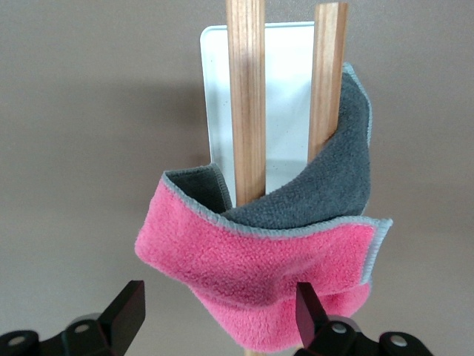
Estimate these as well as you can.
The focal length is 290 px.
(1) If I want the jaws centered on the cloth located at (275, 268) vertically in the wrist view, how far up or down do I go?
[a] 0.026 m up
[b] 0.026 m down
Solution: [a] 0.026 m up
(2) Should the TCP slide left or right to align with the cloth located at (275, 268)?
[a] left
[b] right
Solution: [b] right
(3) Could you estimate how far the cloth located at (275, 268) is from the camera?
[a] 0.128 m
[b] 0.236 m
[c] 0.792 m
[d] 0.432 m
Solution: [a] 0.128 m
